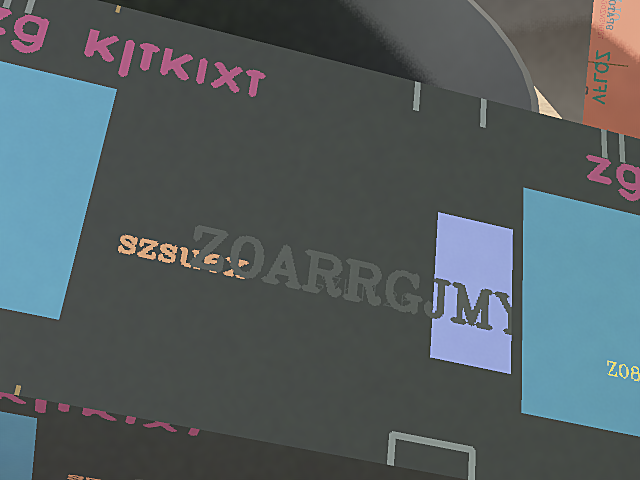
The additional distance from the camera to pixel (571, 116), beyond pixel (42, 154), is 25.2 inches.
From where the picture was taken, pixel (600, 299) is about 8.6 inches away.
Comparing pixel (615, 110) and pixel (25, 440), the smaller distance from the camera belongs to pixel (25, 440).
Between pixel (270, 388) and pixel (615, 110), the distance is 12.8 inches.
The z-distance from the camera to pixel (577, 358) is 8.3 inches.
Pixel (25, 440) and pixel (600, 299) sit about 4.7 inches from each other.
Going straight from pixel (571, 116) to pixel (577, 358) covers 25.9 inches.
